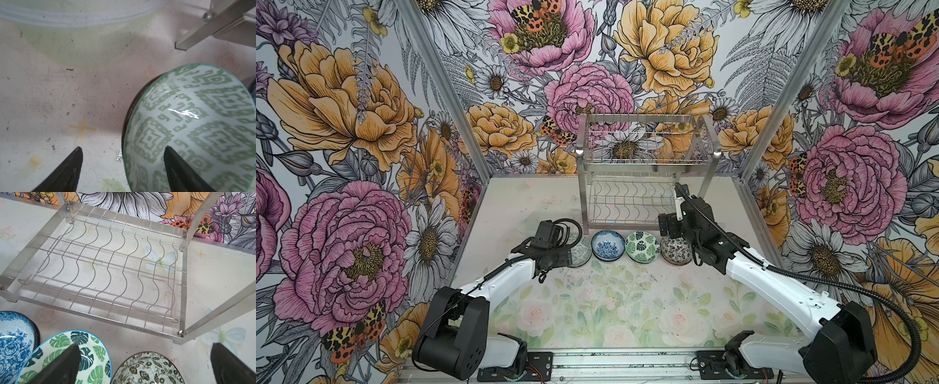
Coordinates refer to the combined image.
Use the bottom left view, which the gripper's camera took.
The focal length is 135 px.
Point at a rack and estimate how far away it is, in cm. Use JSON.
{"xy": [90, 307], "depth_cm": 31.7}
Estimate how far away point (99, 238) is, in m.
0.43
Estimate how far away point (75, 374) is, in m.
0.08
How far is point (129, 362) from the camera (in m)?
0.21
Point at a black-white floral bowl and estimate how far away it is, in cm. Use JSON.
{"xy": [146, 371], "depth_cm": 23.8}
